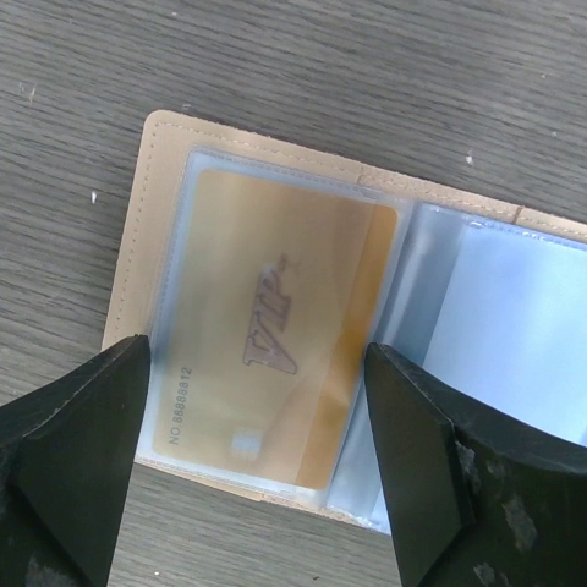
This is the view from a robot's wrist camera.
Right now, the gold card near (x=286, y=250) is 3.1 cm from the gripper tips.
